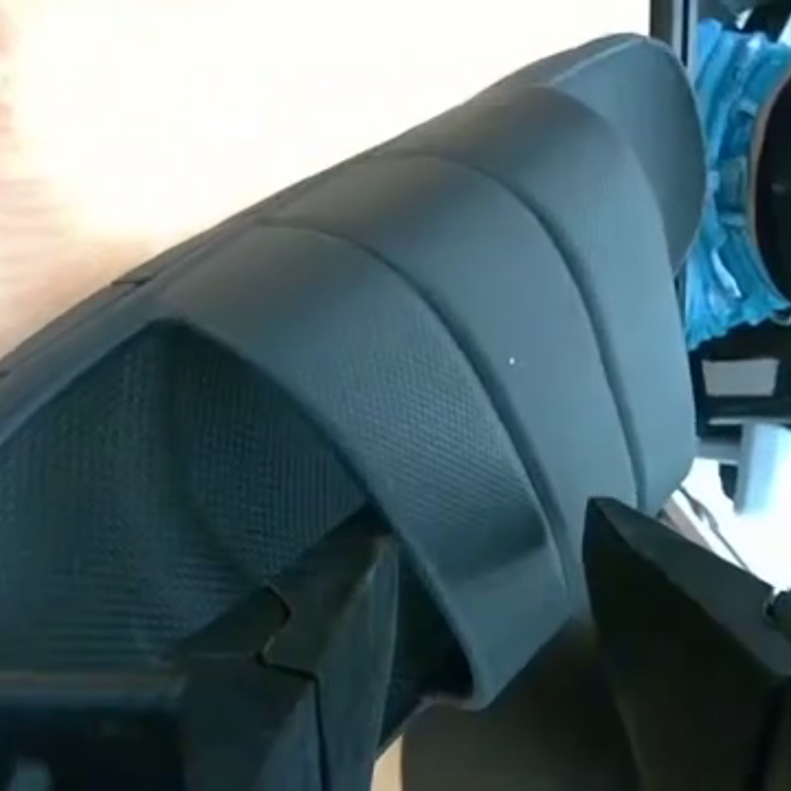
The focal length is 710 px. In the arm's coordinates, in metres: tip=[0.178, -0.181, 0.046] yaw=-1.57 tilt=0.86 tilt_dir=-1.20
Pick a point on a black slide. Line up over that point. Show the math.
Black slide: at (394, 352)
Spot straight below the gripper: (473, 527)
Gap right in the image ≈ -0.016 m
Gap up in the image ≈ 0.026 m
Image right, in the arm's axes = (cos(yaw), sin(yaw)) = (cos(-1.57), sin(-1.57)) = (0.001, -1.000)
Image up, in the arm's axes = (-sin(yaw), cos(yaw)) = (1.000, 0.001)
Move = gap right × image right + gap up × image up = -0.016 × (0.001, -1.000) + 0.026 × (1.000, 0.001) = (0.026, 0.016) m
New position = tip + move = (0.178, -0.181) + (0.026, 0.016) = (0.204, -0.165) m
Length of the move = √(0.026² + 0.016²) = 0.031 m
Already lined up (within 0.02 m)? 0.031 ≥ 0.02, so no
